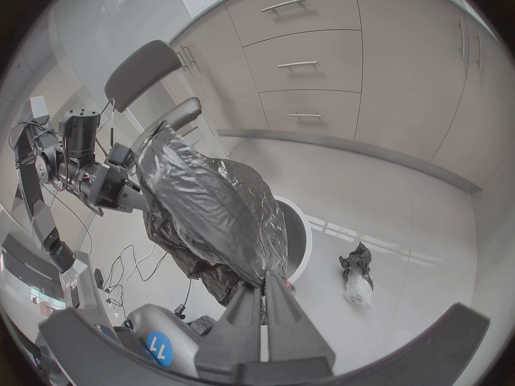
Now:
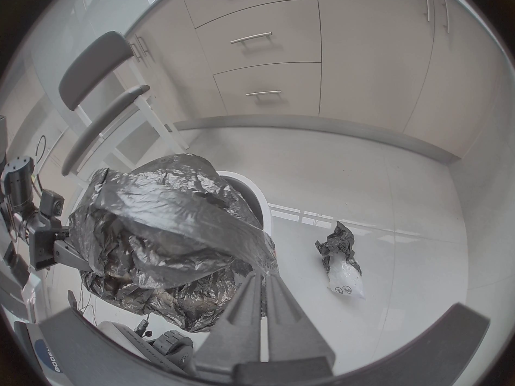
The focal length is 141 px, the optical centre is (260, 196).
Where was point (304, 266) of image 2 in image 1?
[326, 275]
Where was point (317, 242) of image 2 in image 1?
[340, 257]
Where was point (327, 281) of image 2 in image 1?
[343, 290]
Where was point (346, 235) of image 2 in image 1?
[365, 254]
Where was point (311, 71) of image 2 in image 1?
[351, 100]
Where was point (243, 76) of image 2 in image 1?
[287, 98]
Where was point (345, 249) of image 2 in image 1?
[362, 266]
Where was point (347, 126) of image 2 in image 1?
[379, 150]
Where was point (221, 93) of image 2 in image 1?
[265, 109]
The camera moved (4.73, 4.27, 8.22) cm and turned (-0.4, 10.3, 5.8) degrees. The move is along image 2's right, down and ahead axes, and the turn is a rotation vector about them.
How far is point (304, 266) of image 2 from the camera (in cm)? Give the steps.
Match in image 1: (326, 275)
Lens distortion: too large to triangulate
Estimated depth ≈ 36.6 cm
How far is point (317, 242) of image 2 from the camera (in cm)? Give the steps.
Match in image 1: (340, 257)
Lens distortion: too large to triangulate
Estimated depth ≈ 34.4 cm
